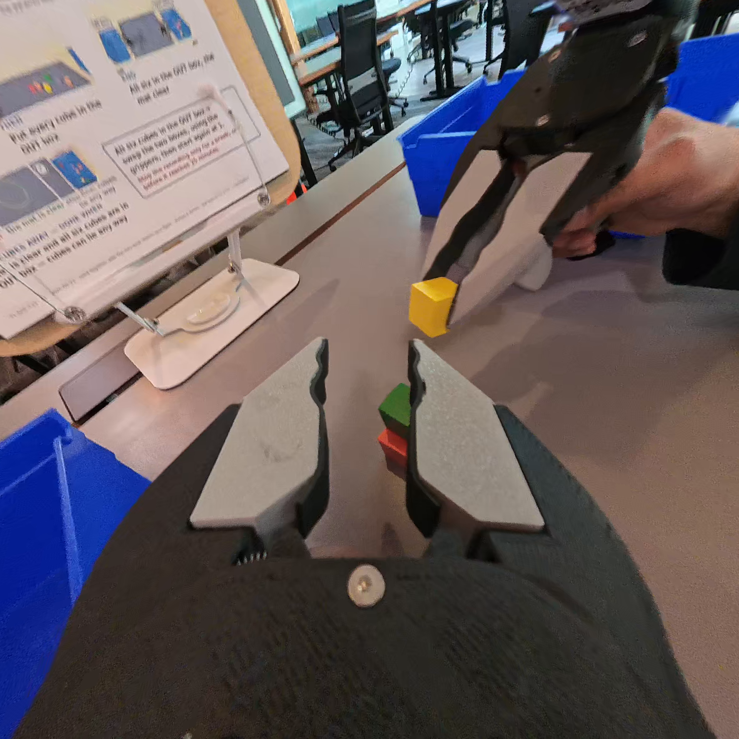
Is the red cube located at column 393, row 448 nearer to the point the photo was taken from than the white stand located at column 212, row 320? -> yes
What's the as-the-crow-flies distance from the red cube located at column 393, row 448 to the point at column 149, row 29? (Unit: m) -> ~0.363 m
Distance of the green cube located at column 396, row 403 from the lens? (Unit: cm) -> ~19.9 cm
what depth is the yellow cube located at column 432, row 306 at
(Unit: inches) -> ~7.0 in
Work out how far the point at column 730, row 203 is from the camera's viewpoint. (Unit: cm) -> ~18.2 cm
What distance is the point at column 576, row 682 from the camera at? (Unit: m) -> ~0.041 m
